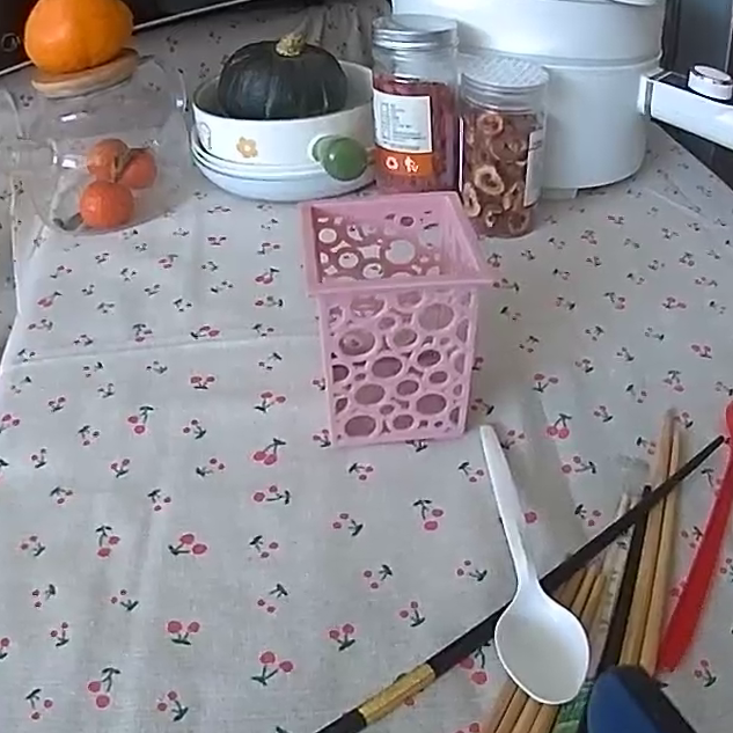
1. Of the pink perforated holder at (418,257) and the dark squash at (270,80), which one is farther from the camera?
The dark squash sits farther back.
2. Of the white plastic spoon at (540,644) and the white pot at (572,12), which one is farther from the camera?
The white pot sits farther back.
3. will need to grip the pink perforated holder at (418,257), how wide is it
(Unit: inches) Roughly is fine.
My estimate is 3 inches.
